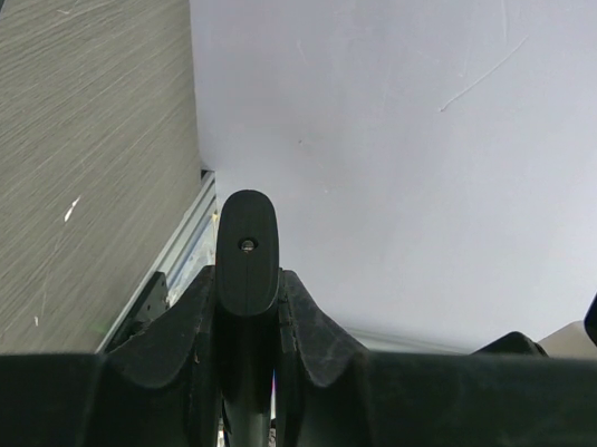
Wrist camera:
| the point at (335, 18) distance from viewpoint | 0.56 m. |
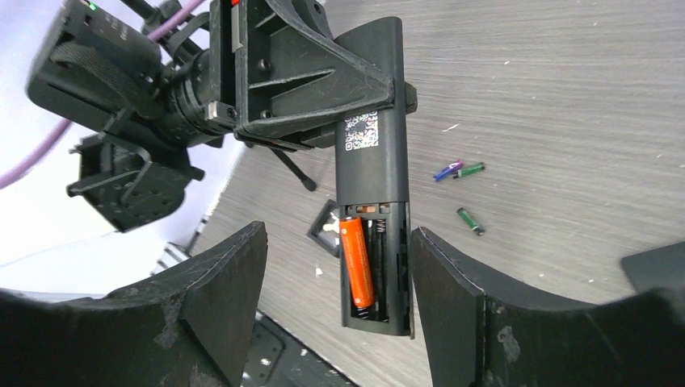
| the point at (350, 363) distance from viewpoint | 0.46 m. |
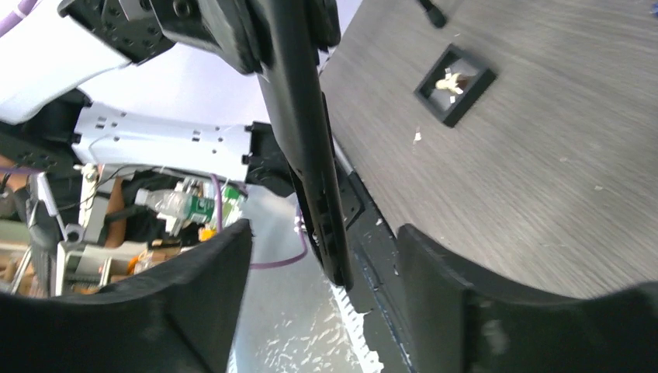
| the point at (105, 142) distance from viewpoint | 0.38 m. |
